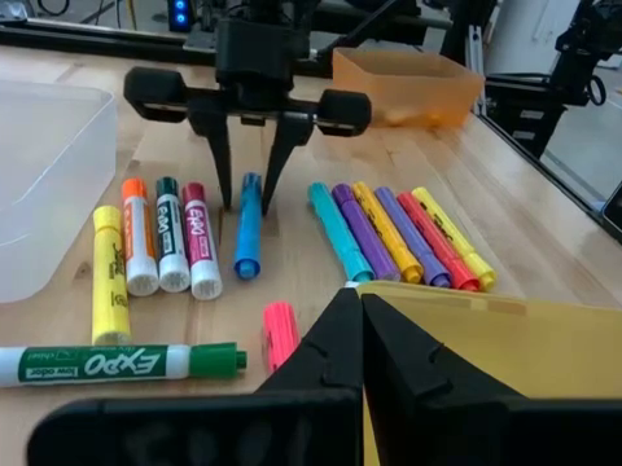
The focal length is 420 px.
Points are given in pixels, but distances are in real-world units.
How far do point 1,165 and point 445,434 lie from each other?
46.5 cm

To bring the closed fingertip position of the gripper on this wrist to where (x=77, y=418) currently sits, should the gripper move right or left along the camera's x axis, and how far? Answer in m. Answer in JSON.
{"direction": "left", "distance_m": 0.034}

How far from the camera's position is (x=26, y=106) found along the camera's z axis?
0.371 metres

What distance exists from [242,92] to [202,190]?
9.4 centimetres

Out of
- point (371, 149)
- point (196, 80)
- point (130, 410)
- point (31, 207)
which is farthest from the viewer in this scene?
point (196, 80)

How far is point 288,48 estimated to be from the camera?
301 millimetres

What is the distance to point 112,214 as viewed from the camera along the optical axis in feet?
1.064

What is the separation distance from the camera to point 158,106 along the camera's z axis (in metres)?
0.319

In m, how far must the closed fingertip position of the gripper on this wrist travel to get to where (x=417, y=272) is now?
0.217

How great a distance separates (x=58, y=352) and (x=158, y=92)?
0.190 meters

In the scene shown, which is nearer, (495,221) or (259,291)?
(259,291)

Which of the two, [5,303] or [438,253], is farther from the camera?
[438,253]

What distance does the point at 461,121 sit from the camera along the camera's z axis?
2.078 feet

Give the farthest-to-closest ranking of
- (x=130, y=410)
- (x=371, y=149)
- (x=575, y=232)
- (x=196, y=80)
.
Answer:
(x=196, y=80)
(x=371, y=149)
(x=575, y=232)
(x=130, y=410)

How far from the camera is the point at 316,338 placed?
7.7 cm

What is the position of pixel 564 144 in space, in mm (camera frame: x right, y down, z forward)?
(1565, -548, 2522)

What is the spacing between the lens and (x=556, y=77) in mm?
854

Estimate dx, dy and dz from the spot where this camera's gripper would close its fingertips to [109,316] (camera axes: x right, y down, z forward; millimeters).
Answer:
(-127, 27, 129)

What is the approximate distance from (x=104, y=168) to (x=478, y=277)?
325mm

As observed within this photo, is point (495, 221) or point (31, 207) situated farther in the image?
point (495, 221)

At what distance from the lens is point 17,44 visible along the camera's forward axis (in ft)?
2.343

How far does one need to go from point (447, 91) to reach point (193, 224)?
1.435 feet

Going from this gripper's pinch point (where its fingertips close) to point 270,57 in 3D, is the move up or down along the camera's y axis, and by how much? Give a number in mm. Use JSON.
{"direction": "up", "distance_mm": 143}

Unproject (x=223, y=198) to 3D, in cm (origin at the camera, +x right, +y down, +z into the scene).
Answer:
(-7.2, -2.8, 35.2)

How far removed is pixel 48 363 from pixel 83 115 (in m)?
0.254

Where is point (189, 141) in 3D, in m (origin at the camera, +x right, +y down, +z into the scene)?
(-0.134, -0.101, 0.471)

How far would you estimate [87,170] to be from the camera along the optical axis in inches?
12.80
